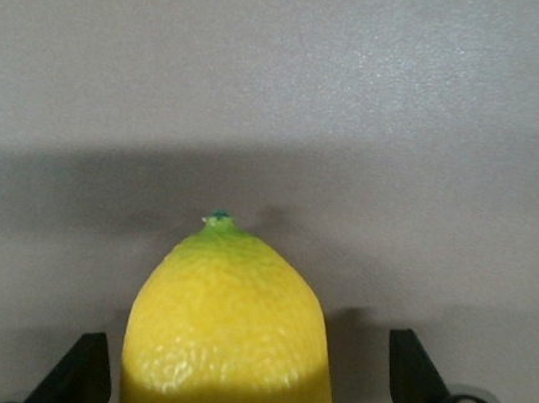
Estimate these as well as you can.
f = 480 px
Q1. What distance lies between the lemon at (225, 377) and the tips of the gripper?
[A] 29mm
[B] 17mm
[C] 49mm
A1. [C]

